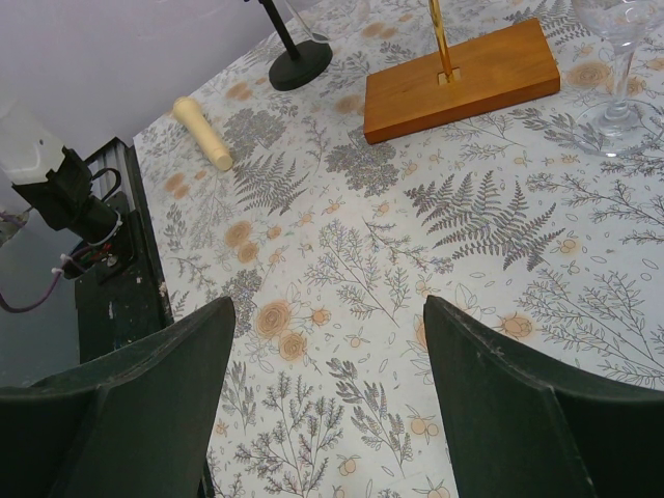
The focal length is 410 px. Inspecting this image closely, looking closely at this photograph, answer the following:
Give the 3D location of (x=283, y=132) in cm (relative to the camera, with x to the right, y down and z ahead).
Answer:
(-7.1, -17.8, 59.9)

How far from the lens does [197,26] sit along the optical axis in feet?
2.58

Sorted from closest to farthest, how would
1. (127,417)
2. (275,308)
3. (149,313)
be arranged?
(127,417)
(275,308)
(149,313)

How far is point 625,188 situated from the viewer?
0.34 m

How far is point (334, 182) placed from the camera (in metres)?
0.49

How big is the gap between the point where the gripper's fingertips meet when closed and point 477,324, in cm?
5.6

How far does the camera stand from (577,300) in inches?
11.92

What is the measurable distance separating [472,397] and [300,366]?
0.942ft

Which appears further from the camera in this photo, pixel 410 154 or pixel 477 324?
pixel 410 154

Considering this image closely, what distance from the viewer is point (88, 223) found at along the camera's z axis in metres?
0.59

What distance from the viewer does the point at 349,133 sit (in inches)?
20.94

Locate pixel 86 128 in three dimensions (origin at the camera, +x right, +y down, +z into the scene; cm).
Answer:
(-49.5, -25.3, 81.3)

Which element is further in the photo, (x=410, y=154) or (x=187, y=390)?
(x=410, y=154)

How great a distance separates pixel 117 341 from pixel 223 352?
1.419ft

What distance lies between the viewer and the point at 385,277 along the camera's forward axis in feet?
1.26

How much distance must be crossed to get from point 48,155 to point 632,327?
639 mm

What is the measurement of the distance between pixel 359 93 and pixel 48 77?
0.59 m

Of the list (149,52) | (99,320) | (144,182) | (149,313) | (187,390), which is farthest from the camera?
(149,52)

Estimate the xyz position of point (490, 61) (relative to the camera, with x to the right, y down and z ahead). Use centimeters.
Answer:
(18.0, -21.9, 46.2)

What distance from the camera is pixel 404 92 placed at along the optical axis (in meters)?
0.50

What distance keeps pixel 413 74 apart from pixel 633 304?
36.1 centimetres

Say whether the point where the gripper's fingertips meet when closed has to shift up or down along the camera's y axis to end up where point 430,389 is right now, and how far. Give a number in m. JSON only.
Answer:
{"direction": "down", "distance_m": 0.085}

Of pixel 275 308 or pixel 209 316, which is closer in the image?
pixel 209 316

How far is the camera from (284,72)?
26.40 inches

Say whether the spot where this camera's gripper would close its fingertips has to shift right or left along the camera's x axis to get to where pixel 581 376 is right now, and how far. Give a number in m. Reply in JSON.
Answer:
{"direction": "right", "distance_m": 0.049}

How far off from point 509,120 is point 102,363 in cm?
44.8

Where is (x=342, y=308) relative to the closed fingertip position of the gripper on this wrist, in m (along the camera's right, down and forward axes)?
(0.011, 0.033, 0.238)
